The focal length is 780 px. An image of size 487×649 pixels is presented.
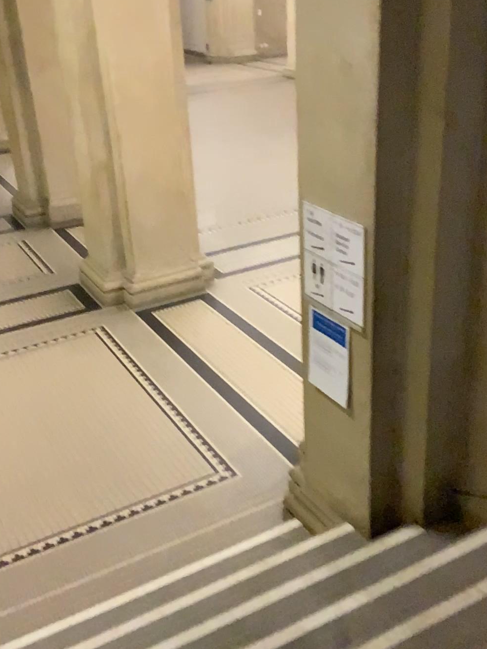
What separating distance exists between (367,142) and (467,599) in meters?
1.63

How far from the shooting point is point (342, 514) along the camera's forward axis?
3.72 metres

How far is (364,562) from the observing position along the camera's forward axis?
330 cm

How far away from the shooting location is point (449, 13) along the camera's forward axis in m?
2.51

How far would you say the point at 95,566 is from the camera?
158 inches

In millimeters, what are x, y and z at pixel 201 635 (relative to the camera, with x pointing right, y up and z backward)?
(-156, -1172, -2960)

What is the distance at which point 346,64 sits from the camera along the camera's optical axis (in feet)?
9.22

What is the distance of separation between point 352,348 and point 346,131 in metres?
0.89

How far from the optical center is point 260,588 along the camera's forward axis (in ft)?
10.8

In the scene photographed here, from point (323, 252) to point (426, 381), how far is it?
675 millimetres

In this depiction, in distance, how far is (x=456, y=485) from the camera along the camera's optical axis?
11.1 feet

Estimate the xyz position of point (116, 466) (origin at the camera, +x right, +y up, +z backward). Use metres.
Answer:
(-0.76, -0.86, -4.74)

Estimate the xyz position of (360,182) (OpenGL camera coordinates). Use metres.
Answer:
(0.44, 0.53, -2.91)

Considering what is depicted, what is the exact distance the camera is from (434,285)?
2.93 m

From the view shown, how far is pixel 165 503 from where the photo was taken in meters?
4.41
